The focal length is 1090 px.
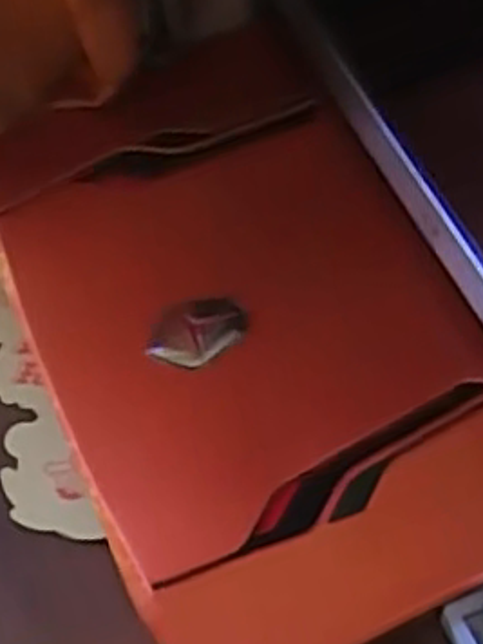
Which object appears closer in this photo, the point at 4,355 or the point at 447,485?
the point at 447,485

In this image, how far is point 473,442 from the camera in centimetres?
56.0

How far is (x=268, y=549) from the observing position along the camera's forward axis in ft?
1.79

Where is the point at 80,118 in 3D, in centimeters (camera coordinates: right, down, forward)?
(-10.4, -13.1, 71.3)

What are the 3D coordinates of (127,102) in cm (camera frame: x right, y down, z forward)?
(-7.4, -14.3, 72.0)

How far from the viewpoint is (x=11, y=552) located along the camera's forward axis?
0.60m

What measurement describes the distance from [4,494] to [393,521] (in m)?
0.22

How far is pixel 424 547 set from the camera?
1.776ft

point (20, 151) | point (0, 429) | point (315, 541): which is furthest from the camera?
point (20, 151)

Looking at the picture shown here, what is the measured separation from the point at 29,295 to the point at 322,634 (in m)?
0.28

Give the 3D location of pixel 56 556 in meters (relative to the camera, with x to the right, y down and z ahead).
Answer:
(-0.100, 0.127, 0.591)

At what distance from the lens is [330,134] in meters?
0.66

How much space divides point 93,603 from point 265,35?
37.1 centimetres

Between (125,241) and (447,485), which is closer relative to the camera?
(447,485)

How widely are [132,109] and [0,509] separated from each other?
0.28 metres

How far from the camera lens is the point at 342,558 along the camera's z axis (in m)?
0.54

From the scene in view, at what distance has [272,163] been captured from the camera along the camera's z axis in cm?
66.1

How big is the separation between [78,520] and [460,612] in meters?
0.21

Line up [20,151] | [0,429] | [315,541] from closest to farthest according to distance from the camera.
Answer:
[315,541] → [0,429] → [20,151]

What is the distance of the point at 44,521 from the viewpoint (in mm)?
601

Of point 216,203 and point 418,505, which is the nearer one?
point 418,505

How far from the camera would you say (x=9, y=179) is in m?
0.72
